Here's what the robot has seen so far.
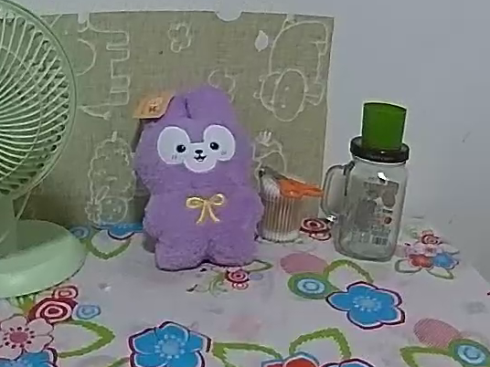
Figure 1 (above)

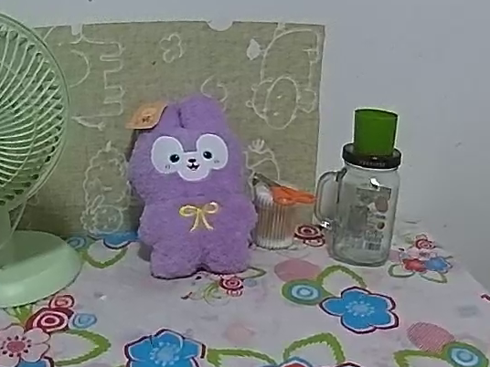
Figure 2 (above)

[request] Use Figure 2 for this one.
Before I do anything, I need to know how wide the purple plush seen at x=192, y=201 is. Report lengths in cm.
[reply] 13.8 cm
